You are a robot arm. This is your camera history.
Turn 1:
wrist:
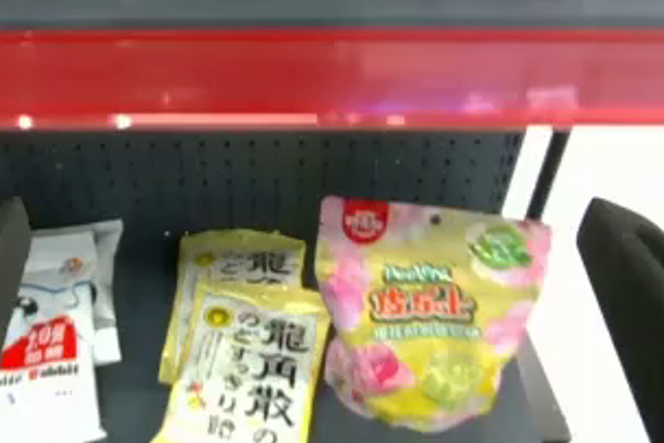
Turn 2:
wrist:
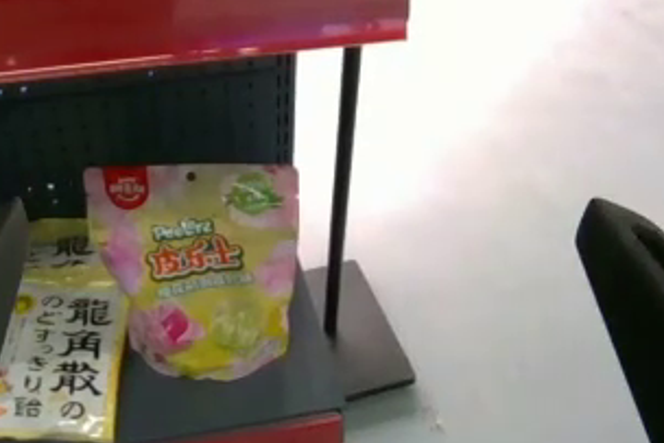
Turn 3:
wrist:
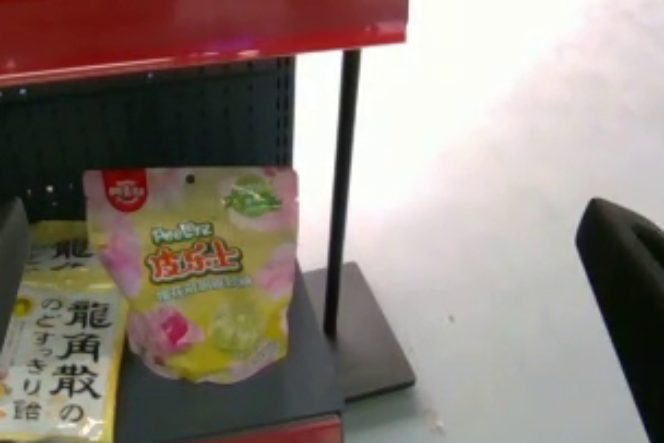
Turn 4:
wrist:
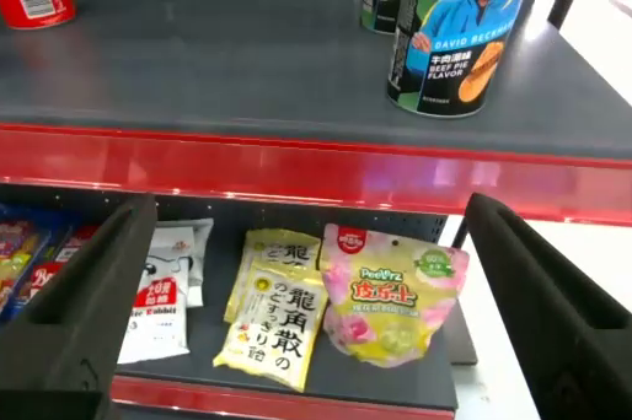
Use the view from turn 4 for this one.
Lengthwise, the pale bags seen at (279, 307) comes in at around 0.180 m.
